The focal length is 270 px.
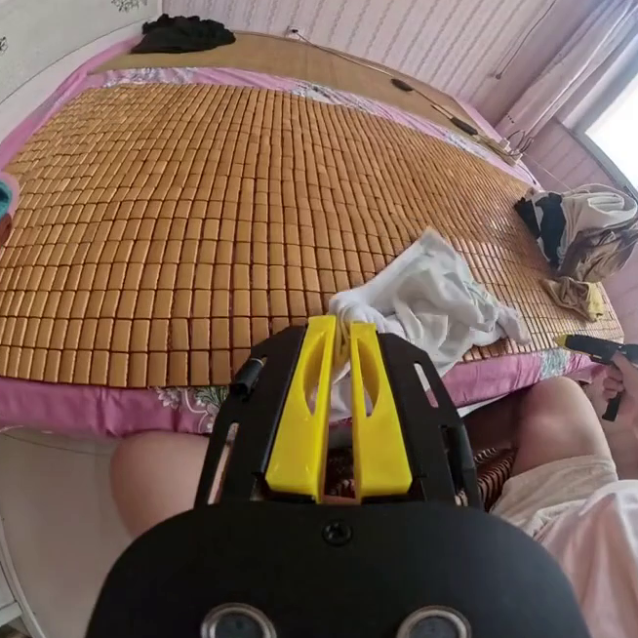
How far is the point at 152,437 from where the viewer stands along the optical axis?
0.293 meters

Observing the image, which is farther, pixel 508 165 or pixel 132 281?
pixel 508 165

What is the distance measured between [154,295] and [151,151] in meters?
0.364

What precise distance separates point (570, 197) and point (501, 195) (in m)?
0.296

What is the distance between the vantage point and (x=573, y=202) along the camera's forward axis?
1.899ft

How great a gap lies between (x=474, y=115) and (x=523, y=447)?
7.405 ft

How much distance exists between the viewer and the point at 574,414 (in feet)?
1.232

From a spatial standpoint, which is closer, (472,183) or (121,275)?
(121,275)

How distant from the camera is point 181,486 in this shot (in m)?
0.262

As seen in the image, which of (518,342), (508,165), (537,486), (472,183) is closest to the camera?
(537,486)

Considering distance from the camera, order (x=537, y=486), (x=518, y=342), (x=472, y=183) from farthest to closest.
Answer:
1. (x=472, y=183)
2. (x=518, y=342)
3. (x=537, y=486)

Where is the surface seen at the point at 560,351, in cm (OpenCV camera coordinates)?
(63.5, 8.9, 54.4)

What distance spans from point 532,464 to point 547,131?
2.700 m

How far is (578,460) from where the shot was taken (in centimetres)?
26.6

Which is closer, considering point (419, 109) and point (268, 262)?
point (268, 262)

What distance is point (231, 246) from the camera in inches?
15.95

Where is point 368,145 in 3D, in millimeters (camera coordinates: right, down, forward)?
(131, -498, 689)

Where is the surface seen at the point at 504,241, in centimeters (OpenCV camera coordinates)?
(55.2, -23.5, 68.2)

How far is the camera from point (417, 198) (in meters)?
0.632

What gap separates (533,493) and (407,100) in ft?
5.316

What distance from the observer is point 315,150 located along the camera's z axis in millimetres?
596

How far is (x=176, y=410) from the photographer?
0.306 m

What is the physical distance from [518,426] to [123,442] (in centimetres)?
71.6
